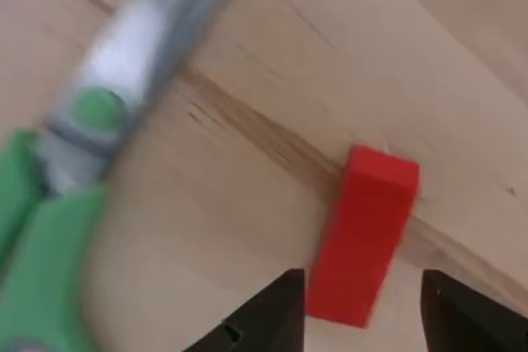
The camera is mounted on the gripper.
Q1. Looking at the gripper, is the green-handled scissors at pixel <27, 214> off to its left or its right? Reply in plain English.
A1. In this image, the green-handled scissors at pixel <27, 214> sits on the gripper's left.

